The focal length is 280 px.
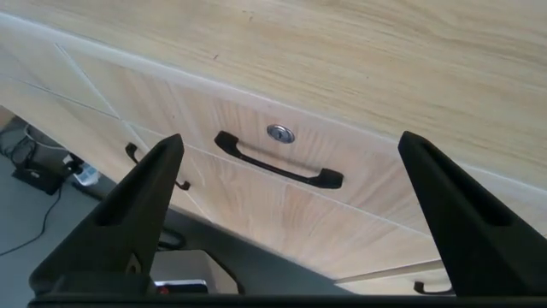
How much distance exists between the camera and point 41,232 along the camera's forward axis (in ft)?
3.288

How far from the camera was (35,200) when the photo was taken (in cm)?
105.0

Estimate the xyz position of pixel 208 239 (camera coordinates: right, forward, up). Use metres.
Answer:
(-0.233, 1.014, -0.311)

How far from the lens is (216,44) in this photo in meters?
0.214

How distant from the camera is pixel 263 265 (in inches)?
39.01

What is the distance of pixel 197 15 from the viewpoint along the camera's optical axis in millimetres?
222

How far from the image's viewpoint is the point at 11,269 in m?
0.943

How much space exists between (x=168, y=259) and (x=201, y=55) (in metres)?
0.947

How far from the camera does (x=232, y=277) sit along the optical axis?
0.981 m

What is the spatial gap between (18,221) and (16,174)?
0.181 m

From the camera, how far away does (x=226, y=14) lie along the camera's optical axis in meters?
0.227

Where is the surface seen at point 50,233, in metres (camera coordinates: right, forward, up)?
(-0.810, 1.002, -0.289)

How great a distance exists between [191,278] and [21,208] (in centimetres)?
70.9

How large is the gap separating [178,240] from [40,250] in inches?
18.98

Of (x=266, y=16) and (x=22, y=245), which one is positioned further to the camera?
(x=22, y=245)

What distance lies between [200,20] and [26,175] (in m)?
1.251

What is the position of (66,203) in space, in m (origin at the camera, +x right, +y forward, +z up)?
(-0.793, 1.055, -0.189)

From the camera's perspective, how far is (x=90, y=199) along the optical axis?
1067 millimetres

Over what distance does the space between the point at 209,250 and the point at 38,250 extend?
0.604m
